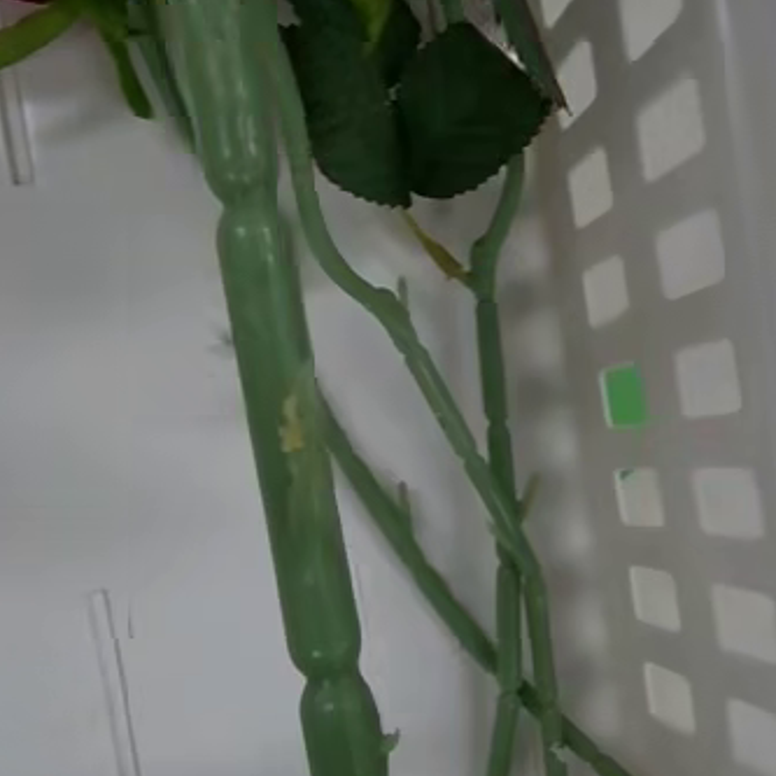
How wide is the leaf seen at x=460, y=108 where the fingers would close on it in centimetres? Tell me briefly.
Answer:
Maybe 3.1 centimeters.
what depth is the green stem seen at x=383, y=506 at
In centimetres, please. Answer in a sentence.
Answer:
It's 23.5 centimeters away.
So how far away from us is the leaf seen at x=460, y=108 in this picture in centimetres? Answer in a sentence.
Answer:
It's about 20.6 centimeters away.
